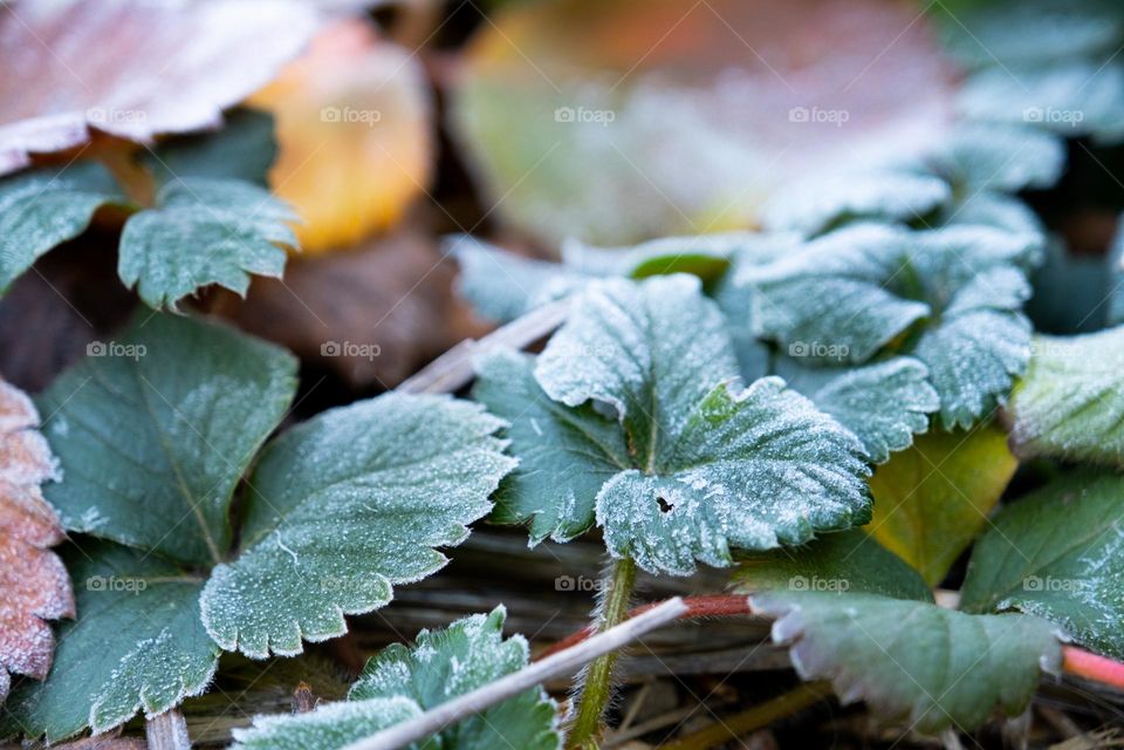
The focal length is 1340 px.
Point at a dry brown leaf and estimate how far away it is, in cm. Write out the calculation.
Location: (360, 308)
Opposite edges: (221, 313), (458, 304)
Size in the image = sqrt((458 - 221)^2 + (313 - 304)^2) = 237 px
True size ≈ 5.0 cm
Depth = focal length * true size / size in the image = 1340 * 5.0 / 237 = 28.3 cm
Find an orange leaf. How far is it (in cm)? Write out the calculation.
Location: (349, 136)
Opposite edges: (340, 246), (361, 21)
Size in the image = sqrt((361 - 340)^2 + (246 - 21)^2) = 226 px
True size ≈ 5.0 cm
Depth = focal length * true size / size in the image = 1340 * 5.0 / 226 = 29.6 cm
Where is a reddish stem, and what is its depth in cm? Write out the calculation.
Location: (692, 613)
Opposite edges: (535, 658), (748, 599)
Size in the image = sqrt((748 - 535)^2 + (658 - 599)^2) = 221 px
True size ≈ 3.2 cm
Depth = focal length * true size / size in the image = 1340 * 3.2 / 221 = 19.4 cm
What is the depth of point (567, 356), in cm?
21.0
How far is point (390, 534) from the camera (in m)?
0.201
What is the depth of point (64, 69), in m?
0.260
